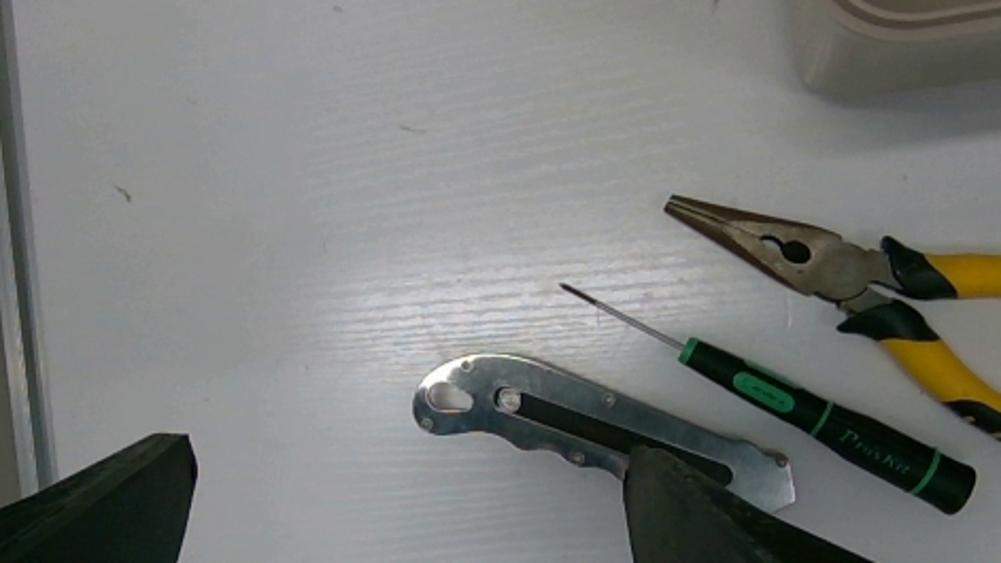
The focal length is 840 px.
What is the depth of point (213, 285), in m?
0.341
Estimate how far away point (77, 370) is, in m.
0.359
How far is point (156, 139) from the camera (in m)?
0.346
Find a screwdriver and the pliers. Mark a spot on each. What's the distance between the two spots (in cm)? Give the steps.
Screwdriver: at (857, 438), depth ~ 26.6 cm
Pliers: at (806, 258), depth ~ 27.6 cm
Difference in the image plane ~ 6.0 cm
Depth difference = 27.6 - 26.6 = 1.0 cm
Total distance = sqrt(difference in the image plane**2 + depth difference**2) = sqrt(6.0**2 + 1.0**2) = 6.1 cm
